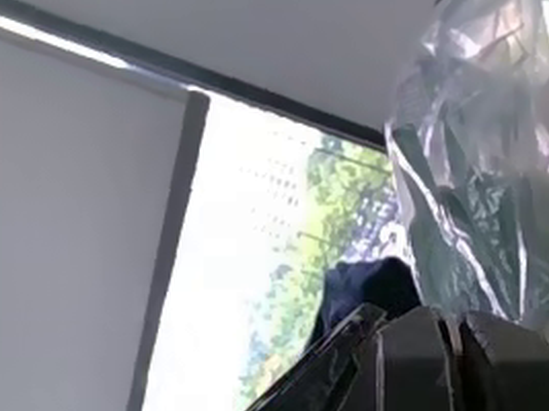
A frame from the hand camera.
1. i need the depth for the spot at column 428, row 109
About 57.8 centimeters
2. Would you say the spot at column 473, row 401 is behind the spot at column 299, row 409, depth-wise, from the camera's view?
No
3. which of the spot at column 492, row 387 and the spot at column 500, row 91 does the camera see from farther away
The spot at column 500, row 91
4. Depth estimate for the spot at column 535, row 278, please.
About 48.1 centimeters
5. Roughly how far is the spot at column 500, row 91 from the spot at column 473, row 401 in the actual scene?
About 48.8 centimeters
